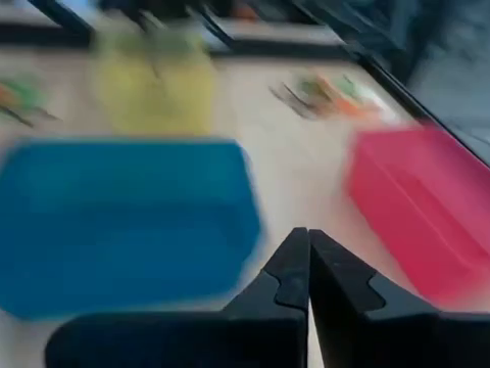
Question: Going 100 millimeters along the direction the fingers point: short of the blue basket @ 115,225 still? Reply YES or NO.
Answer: YES

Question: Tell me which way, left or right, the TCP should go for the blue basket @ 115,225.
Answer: Left

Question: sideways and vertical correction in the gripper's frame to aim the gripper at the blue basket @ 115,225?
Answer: Left: 155 millimeters and down: 81 millimeters

